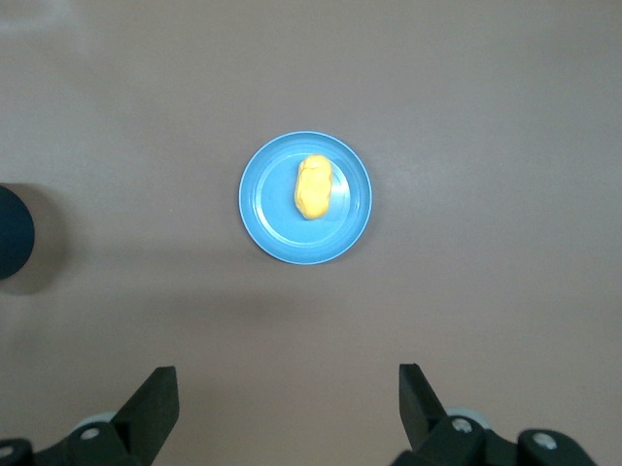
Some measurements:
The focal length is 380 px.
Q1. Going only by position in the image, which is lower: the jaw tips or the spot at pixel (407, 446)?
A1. the spot at pixel (407, 446)

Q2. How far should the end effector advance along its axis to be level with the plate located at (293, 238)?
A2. 42.4 centimeters

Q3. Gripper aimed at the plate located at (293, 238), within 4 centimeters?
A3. yes

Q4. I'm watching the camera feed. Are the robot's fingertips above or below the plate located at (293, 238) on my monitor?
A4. below

